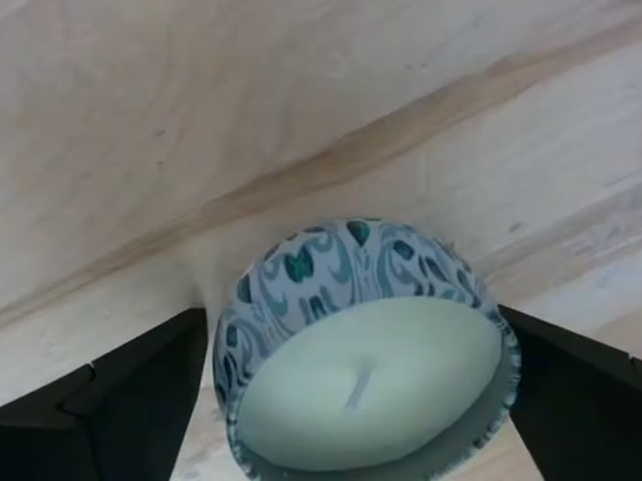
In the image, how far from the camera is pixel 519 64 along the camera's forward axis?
89mm

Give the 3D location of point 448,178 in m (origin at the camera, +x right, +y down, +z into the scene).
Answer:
(0.028, -0.014, 0.097)

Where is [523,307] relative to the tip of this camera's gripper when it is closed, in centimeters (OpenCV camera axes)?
(5.1, -0.2, 1.0)

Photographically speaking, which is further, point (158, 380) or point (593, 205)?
point (593, 205)

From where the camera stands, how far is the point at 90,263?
0.09 m

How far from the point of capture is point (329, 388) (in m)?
0.10

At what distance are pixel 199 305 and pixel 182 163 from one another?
0.03m

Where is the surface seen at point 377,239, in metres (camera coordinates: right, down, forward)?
(0.011, 0.000, 0.089)

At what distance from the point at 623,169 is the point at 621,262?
1.11 inches

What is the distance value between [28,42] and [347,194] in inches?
2.52

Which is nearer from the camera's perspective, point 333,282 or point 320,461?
point 333,282

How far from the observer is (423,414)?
0.10 m

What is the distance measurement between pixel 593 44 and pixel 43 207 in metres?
0.12

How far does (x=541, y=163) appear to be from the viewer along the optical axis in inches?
3.95

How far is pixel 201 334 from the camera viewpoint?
100mm

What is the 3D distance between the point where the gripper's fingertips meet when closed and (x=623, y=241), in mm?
78

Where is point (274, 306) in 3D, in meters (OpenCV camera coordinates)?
(-0.009, 0.013, 0.084)

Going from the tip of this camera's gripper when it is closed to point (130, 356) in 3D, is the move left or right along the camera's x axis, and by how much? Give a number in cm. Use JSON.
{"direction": "left", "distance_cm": 3.9}

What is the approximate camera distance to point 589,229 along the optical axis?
112 millimetres

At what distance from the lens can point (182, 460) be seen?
0.12 metres

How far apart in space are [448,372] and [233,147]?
0.07 metres

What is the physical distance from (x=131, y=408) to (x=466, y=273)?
6.7 centimetres

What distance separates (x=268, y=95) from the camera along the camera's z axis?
0.08 meters

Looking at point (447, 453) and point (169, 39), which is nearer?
point (169, 39)

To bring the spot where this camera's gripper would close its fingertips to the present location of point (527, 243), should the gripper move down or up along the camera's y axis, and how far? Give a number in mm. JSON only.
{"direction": "up", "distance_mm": 19}
